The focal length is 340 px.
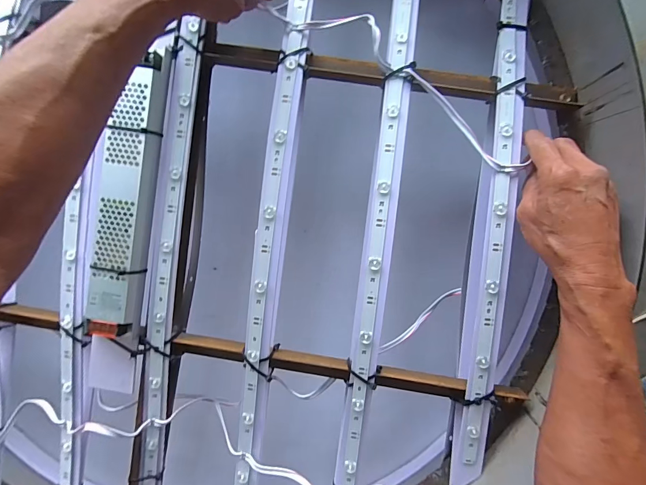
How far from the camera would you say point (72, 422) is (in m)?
0.408

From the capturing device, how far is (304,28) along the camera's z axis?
34.6 centimetres

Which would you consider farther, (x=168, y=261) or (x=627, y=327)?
(x=168, y=261)

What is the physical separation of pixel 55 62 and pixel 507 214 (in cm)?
37.2

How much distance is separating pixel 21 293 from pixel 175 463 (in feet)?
1.008

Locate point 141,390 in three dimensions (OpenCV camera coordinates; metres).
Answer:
(-0.201, 0.164, 0.390)

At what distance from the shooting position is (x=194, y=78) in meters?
0.358

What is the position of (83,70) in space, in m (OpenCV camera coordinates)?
(-0.154, -0.111, 0.222)

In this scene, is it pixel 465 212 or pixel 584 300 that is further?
pixel 465 212

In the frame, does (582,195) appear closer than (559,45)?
Yes

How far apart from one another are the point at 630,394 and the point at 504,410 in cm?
15.8

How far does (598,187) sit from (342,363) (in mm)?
290

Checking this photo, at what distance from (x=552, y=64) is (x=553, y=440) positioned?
35.7cm

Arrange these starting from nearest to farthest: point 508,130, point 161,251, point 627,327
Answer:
point 627,327 < point 508,130 < point 161,251

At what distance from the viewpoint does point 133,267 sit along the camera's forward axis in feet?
1.177

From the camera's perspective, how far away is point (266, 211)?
0.347m

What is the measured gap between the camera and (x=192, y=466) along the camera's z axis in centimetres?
50.9

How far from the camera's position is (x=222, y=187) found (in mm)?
471

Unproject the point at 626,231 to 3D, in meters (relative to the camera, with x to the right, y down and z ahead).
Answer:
(0.268, -0.010, 0.289)

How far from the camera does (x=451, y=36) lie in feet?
1.534

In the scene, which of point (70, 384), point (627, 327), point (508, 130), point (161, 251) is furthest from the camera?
point (70, 384)

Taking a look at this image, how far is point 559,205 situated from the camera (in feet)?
0.891

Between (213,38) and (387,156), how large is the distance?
239 millimetres
